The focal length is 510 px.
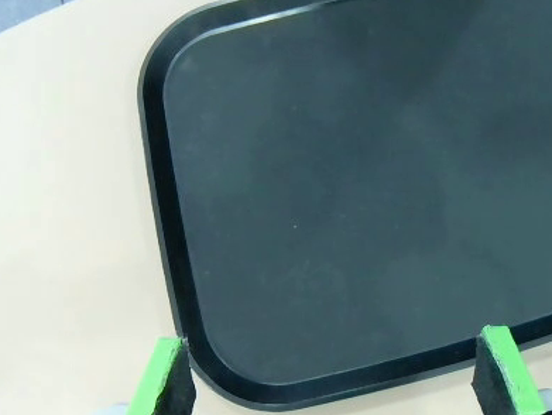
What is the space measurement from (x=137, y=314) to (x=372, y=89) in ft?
0.690

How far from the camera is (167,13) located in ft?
1.175

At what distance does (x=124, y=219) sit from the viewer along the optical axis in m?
0.334

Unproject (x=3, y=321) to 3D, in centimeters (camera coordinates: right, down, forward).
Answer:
(-20.3, 8.3, 33.5)

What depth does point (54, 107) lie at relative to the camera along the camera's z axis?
0.359m

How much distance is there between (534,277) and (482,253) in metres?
0.037

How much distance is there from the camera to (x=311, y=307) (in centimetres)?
30.1

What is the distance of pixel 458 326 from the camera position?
11.26 inches

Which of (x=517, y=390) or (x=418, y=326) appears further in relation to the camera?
(x=418, y=326)

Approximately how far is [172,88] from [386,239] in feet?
0.573

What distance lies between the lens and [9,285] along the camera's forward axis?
1.112 ft

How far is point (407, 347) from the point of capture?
0.288 metres

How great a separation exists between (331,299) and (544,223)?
14.2 centimetres

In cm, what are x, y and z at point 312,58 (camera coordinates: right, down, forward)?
(2.3, -9.9, 33.0)

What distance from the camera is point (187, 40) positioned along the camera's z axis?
343 mm

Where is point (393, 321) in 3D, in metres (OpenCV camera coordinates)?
(0.069, 0.068, 0.292)

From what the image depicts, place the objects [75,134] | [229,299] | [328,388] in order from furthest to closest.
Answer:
[75,134]
[229,299]
[328,388]

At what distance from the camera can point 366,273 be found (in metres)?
0.300

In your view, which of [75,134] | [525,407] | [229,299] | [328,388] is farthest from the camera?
[75,134]

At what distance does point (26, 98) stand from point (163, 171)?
0.146 meters

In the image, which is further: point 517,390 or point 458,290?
point 458,290

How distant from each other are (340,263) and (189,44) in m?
0.183
